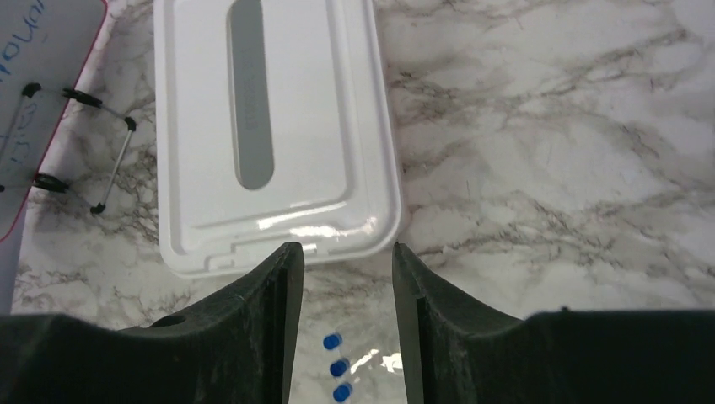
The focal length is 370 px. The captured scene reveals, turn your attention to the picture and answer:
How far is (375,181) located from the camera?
24.7 centimetres

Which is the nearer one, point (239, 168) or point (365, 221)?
point (365, 221)

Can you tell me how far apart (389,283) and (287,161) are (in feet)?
0.620

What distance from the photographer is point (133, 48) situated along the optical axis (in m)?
0.585

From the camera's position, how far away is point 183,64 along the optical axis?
32.0cm

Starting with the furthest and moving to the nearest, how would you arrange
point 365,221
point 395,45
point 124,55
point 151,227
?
point 124,55
point 151,227
point 395,45
point 365,221

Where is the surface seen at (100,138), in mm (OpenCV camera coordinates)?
(-420, -107, 588)

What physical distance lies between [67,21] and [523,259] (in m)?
0.645

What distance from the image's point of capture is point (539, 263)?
13.51 inches

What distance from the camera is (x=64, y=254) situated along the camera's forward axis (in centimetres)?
58.6

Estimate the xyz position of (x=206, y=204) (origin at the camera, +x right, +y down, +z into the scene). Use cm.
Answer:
(-12.4, 0.0, 29.5)

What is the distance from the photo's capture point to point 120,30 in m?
0.602

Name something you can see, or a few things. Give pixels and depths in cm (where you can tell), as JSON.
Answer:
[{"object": "tubes", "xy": [337, 367], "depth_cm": 40.1}, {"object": "black wire stand", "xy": [130, 124]}]

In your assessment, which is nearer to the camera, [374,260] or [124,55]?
[374,260]

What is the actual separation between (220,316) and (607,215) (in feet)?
1.174

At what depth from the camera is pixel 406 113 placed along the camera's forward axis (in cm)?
40.7

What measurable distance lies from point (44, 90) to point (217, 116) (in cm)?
39.8

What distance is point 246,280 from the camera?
0.103 metres
